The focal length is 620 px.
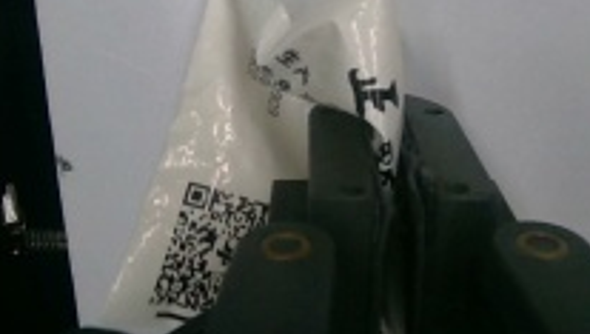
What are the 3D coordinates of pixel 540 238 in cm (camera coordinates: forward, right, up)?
(6.8, 2.7, -0.8)

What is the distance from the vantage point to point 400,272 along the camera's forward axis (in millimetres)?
85

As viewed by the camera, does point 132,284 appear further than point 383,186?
Yes

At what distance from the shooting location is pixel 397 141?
87 millimetres

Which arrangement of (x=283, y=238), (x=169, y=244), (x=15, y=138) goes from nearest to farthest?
1. (x=283, y=238)
2. (x=169, y=244)
3. (x=15, y=138)

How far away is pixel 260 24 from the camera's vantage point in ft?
0.346

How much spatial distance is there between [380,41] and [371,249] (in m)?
0.029

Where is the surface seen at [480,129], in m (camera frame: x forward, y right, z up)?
(0.107, 0.033, 0.007)

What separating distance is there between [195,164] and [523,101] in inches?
2.26

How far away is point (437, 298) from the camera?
0.076m

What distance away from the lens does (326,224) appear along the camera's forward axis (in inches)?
2.99

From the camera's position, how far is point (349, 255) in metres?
0.076

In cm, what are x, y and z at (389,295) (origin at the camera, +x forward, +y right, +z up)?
(8.5, 1.3, -1.7)

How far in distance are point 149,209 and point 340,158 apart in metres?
0.044

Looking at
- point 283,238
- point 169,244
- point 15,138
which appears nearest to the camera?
point 283,238

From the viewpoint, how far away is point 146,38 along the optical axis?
117 mm

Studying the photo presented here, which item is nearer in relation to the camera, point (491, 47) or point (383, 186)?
point (383, 186)

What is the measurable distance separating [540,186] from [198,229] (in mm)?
58

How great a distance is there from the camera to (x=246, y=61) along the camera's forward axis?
98 mm

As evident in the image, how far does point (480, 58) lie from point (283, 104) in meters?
0.038

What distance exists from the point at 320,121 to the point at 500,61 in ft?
0.127

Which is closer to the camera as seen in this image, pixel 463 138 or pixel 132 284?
pixel 463 138

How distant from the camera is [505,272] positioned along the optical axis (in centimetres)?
6.3
